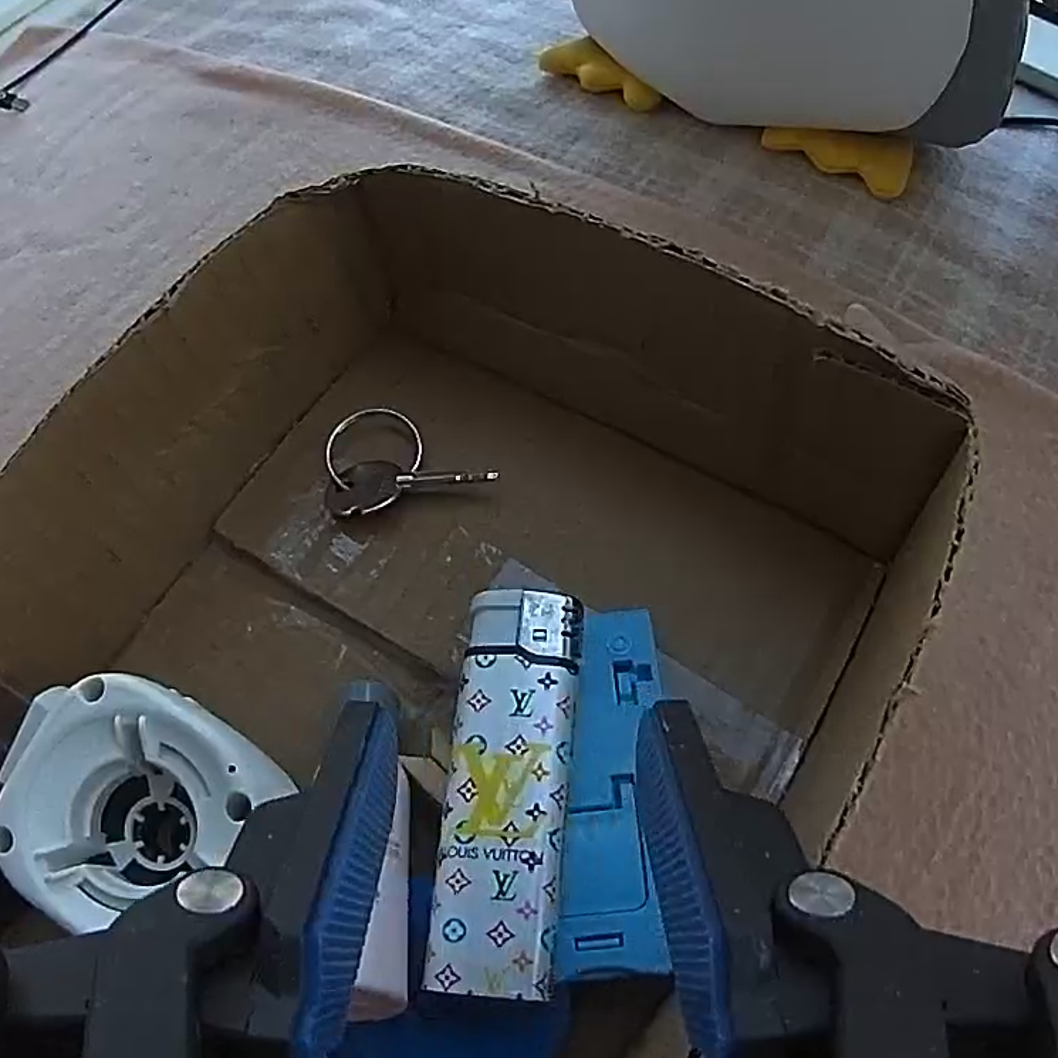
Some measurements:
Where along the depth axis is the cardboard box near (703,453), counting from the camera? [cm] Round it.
21 cm
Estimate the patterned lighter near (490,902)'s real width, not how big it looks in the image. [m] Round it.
0.02 m
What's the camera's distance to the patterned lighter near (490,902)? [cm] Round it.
14 cm
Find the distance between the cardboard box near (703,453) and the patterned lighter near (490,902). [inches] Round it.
5 in
